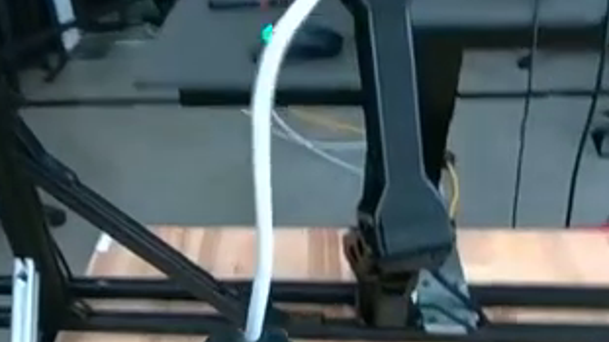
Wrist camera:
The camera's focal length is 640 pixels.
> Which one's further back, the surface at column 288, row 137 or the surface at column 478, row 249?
surface at column 288, row 137
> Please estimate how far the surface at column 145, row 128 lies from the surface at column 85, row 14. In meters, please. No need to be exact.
0.9
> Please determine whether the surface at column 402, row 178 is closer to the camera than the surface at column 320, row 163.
yes
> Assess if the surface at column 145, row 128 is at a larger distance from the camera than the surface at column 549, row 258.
yes
